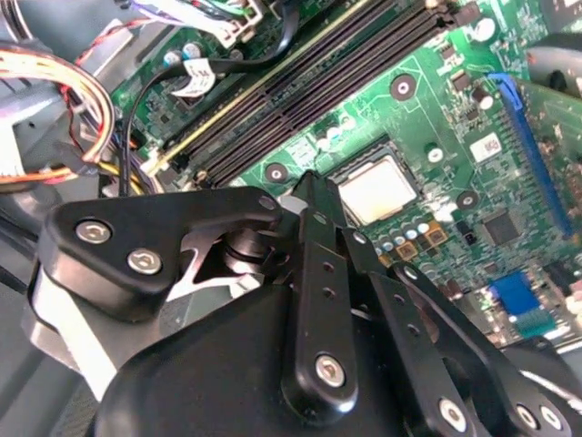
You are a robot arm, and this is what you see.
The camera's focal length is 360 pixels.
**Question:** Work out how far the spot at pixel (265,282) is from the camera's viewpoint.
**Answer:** 11.0 cm

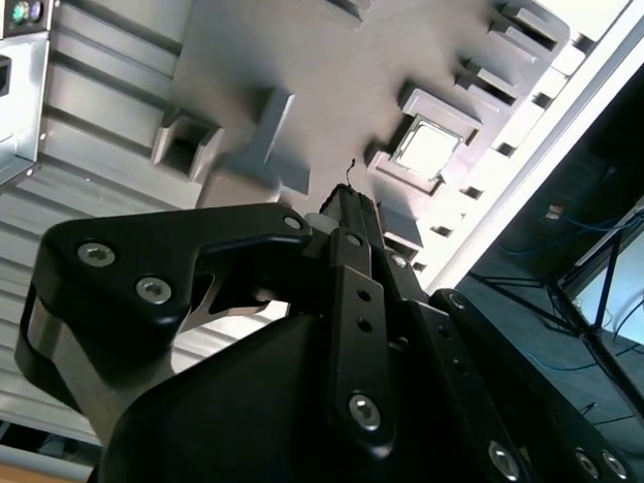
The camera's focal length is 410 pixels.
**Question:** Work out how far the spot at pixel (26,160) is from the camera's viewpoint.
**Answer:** 29.7 cm

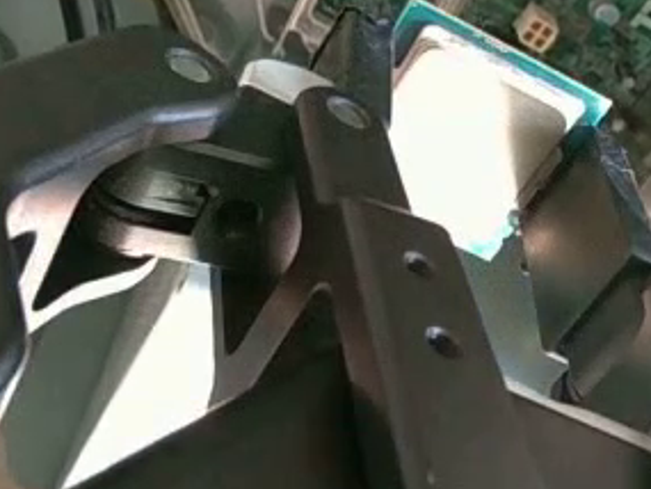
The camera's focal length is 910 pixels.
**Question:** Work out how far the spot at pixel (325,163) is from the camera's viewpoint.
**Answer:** 10.1 cm

